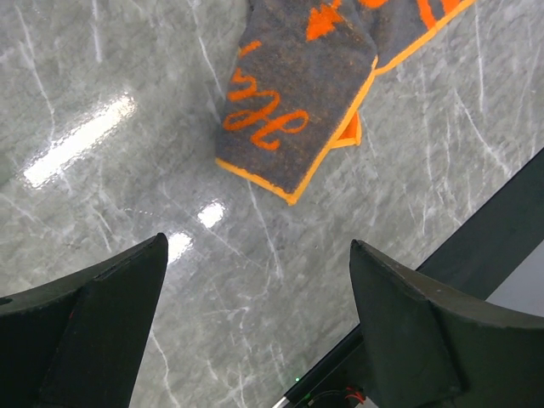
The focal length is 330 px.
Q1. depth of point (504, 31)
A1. 0.361 m.

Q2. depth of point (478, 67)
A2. 0.361 m.

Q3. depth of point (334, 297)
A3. 0.367 m.

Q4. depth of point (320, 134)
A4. 0.303 m.

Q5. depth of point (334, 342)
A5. 0.381 m.

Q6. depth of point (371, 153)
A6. 0.341 m.

